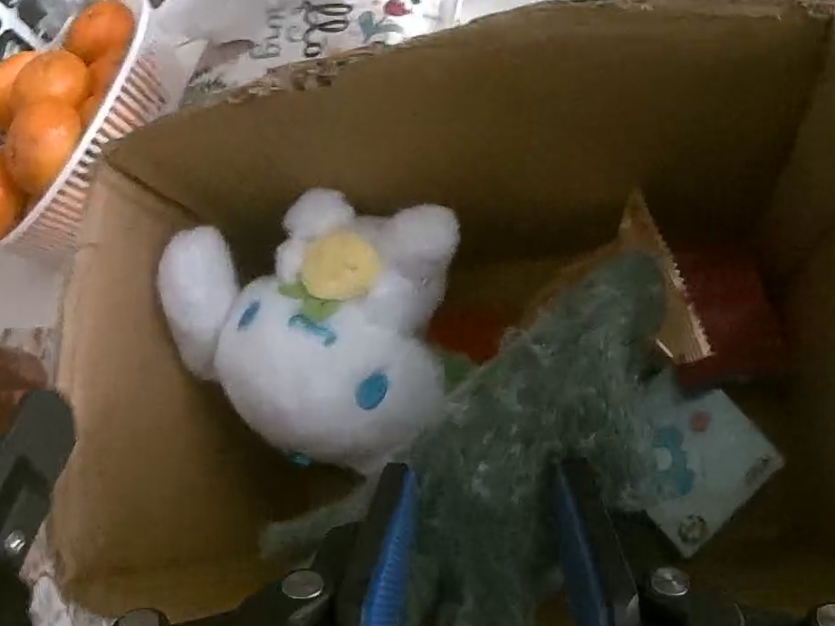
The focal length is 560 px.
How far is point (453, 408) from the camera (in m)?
0.126
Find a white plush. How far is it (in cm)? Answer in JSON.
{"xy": [300, 378], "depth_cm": 16.5}
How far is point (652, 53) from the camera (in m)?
0.120
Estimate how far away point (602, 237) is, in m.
0.229
